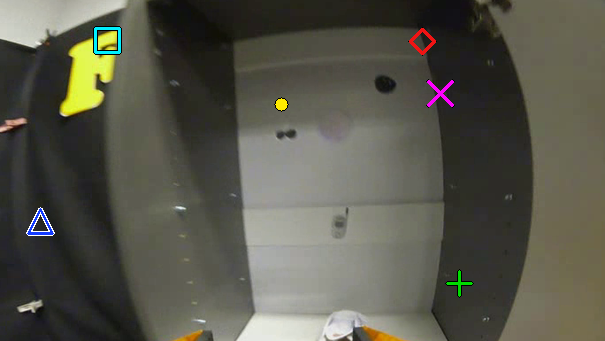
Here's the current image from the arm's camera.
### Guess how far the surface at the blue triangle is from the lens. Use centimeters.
56.1

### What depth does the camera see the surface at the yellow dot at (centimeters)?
47.3

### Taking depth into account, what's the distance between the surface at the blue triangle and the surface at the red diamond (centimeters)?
104.2

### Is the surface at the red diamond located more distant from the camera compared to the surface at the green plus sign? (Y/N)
Y

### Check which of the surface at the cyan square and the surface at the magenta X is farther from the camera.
surface at the cyan square

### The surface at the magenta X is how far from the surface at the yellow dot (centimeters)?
26.0

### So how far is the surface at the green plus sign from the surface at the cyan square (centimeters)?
101.9

